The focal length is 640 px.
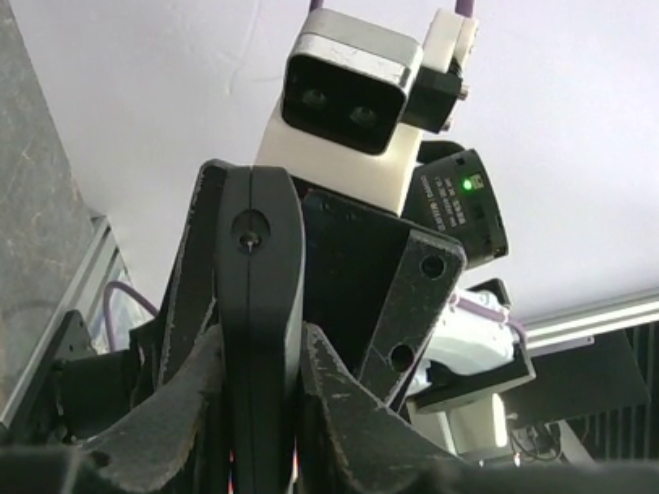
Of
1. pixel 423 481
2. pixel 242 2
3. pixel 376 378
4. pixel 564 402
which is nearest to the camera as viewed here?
pixel 423 481

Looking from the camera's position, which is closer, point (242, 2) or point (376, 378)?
point (376, 378)

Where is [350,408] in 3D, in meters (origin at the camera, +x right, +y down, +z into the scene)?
(0.003, 0.024, 0.095)

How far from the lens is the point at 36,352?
0.477m

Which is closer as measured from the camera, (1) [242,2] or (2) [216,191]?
(2) [216,191]

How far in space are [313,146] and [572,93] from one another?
0.608m

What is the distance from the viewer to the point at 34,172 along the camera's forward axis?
1.828ft

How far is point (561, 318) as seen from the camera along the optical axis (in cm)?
88.4

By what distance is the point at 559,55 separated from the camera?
0.735 metres

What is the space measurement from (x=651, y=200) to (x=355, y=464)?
860mm

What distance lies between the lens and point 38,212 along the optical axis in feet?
1.787

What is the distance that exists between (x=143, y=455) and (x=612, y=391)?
1.052 m

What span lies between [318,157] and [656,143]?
2.269 ft

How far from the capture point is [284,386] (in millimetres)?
104

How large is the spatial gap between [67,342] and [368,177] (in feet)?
1.265

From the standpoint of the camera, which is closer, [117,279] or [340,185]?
[340,185]

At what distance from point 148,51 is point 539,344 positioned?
24.79 inches

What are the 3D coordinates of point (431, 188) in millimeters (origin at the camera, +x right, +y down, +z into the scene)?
(47, -27, 305)

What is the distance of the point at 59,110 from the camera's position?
0.674 m

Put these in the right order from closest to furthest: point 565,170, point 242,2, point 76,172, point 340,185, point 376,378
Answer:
1. point 376,378
2. point 340,185
3. point 242,2
4. point 76,172
5. point 565,170

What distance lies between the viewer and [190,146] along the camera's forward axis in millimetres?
720

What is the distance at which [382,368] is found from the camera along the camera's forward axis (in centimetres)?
21.4

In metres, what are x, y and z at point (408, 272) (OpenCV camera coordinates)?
(0.027, 0.009, 0.221)
